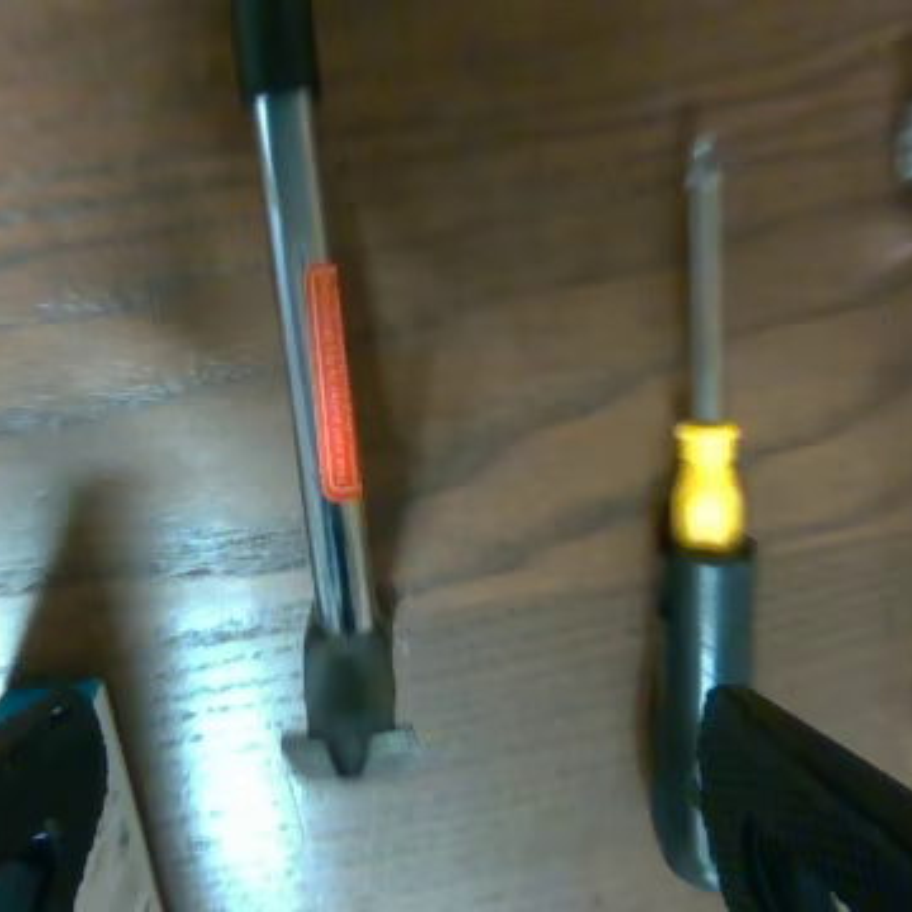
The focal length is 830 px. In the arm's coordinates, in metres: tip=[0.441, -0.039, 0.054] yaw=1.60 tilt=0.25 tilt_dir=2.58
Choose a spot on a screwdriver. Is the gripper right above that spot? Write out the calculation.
Screwdriver: at (705, 662)
Where the gripper would land: (352, 616)
Offset right in the image ≈ 0.069 m
Offset up in the image ≈ -0.018 m
Image right, in the arm's axes = (cos(yaw), sin(yaw)) = (cos(1.60), sin(1.60)) = (-0.029, 1.000)
Image up, in the arm's axes = (-sin(yaw), cos(yaw)) = (-1.000, -0.029)
Move = offset right × image right + offset up × image up = 0.069 × (-0.029, 1.000) + (-0.018) × (-1.000, -0.029) = (0.016, 0.070) m
Target = tip + move = (0.441, -0.039) + (0.016, 0.070) = (0.457, 0.031) m
Distance to move = √(0.016² + 0.070²) = 0.072 m
Lined up (within 0.02 m)? 0.072 ≥ 0.02, so no
